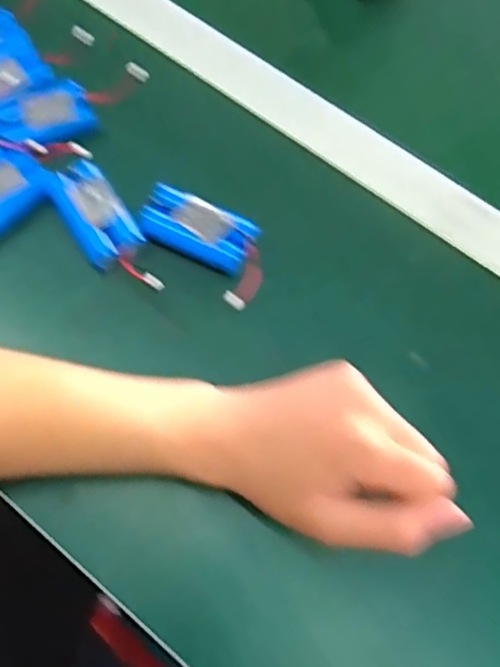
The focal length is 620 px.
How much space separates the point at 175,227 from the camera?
38.3cm

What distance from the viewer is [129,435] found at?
312 millimetres

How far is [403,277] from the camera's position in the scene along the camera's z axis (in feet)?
1.38

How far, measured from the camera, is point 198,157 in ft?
1.36

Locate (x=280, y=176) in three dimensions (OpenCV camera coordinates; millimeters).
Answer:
(19, -103, 414)

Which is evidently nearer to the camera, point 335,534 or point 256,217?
point 335,534

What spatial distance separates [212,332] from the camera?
1.336 feet

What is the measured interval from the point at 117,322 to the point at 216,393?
0.12 m

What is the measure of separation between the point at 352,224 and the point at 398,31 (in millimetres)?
202

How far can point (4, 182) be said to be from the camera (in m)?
0.38

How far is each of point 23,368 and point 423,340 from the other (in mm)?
256

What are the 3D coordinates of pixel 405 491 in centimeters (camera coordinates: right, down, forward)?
(6.9, 7.1, 28.3)

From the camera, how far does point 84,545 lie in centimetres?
33.7

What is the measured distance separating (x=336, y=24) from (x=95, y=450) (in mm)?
392

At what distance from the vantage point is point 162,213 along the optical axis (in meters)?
0.38

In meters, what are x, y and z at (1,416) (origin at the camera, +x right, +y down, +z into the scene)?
(-0.127, 0.042, 0.305)

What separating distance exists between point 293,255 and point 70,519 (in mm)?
215

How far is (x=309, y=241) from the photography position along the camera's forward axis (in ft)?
1.35

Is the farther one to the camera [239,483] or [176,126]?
[176,126]

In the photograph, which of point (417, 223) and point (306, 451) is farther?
point (417, 223)

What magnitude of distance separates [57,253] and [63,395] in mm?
134
